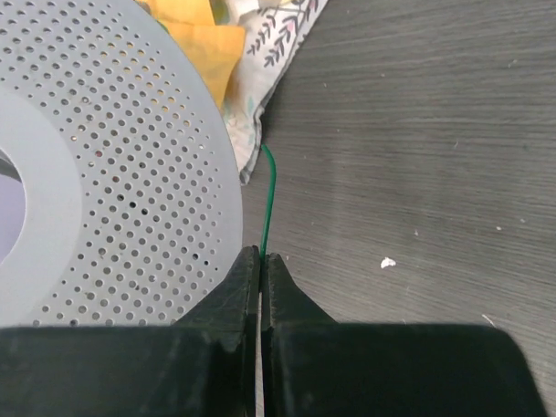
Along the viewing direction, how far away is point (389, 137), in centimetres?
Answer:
25.2cm
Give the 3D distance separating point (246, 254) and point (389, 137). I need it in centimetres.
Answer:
15.3cm
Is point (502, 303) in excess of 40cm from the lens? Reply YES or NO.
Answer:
NO
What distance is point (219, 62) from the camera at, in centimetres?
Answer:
31.4cm
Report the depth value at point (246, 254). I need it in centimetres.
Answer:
13.8cm
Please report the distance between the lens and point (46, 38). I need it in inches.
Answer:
5.1in
